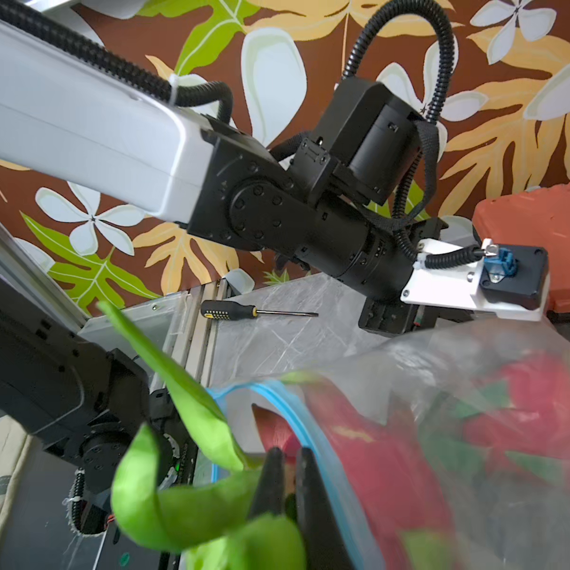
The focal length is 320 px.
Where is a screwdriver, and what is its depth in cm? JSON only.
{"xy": [217, 309], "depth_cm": 50.6}
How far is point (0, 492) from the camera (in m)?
0.386
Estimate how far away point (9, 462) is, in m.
0.413
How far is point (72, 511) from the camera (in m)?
0.356
